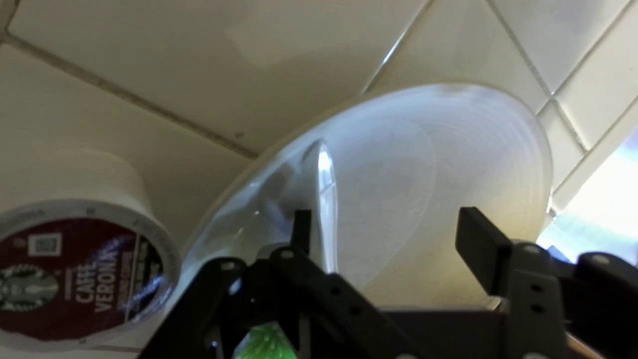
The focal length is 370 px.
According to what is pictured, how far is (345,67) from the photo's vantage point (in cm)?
15.0

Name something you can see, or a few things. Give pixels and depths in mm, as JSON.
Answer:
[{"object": "coffee pod", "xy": [85, 278], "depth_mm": 97}, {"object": "knife", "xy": [327, 209], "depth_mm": 156}]

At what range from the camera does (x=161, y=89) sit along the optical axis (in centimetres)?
12.5

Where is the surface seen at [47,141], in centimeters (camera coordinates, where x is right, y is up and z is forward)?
(-8.8, 1.3, 11.8)

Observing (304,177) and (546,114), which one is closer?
(304,177)

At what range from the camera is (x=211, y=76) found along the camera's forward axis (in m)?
0.13

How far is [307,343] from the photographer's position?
0.10m

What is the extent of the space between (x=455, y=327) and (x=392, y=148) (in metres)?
0.10

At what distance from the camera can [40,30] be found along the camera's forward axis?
0.10 m

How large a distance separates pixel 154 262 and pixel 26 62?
6.9 cm

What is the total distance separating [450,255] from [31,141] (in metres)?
0.22

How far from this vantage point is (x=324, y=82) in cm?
14.9

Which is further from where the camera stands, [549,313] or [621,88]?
[621,88]

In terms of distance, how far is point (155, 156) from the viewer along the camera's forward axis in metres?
0.14

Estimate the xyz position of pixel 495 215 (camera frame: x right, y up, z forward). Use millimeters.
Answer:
(102, -20, 216)

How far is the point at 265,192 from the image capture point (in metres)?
0.15

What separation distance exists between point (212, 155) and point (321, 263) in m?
0.07
